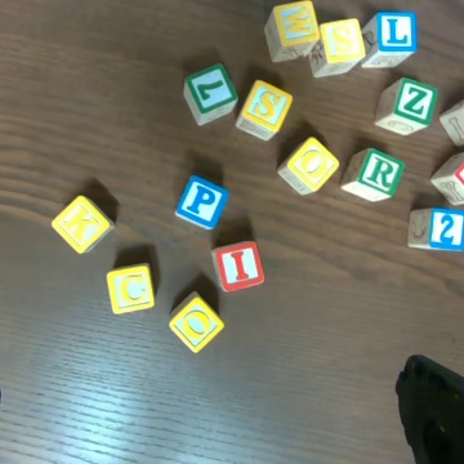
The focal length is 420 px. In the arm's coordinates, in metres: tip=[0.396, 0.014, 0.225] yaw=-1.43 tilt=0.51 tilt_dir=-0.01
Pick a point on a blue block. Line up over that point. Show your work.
Blue block: at (205, 197)
Spot straight below the gripper: (167, 289)
Gap right in the picture ≈ 0.026 m
Gap up in the picture ≈ 0.067 m
Picture right, in the arm's axes = (cos(yaw), sin(yaw)) = (cos(-1.43), sin(-1.43)) = (0.140, -0.990)
Picture up, in the arm's axes = (-sin(yaw), cos(yaw)) = (0.990, 0.140)
Move = gap right × picture right + gap up × picture up = 0.026 × (0.140, -0.990) + 0.067 × (0.990, 0.140) = (0.070, -0.016) m
Target = tip + move = (0.396, 0.014) + (0.070, -0.016) = (0.466, -0.002) m
Distance to move = √(0.070² + (-0.016)²) = 0.072 m
Lined up already (within 0.02 m)? 0.072 ≥ 0.02, so no
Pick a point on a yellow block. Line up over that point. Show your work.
Yellow block: at (128, 279)
Spot straight below the gripper: (167, 289)
Gap right in the picture ≈ -0.028 m
Gap up in the picture ≈ 0.009 m
Picture right, in the arm's axes = (cos(yaw), sin(yaw)) = (cos(-1.43), sin(-1.43)) = (0.140, -0.990)
Picture up, in the arm's axes = (-sin(yaw), cos(yaw)) = (0.990, 0.140)
Move = gap right × picture right + gap up × picture up = -0.028 × (0.140, -0.990) + 0.009 × (0.990, 0.140) = (0.005, 0.029) m
Target = tip + move = (0.396, 0.014) + (0.005, 0.029) = (0.401, 0.043) m
Distance to move = √(0.005² + 0.029²) = 0.029 m
Lined up already (within 0.02 m)? 0.029 ≥ 0.02, so no
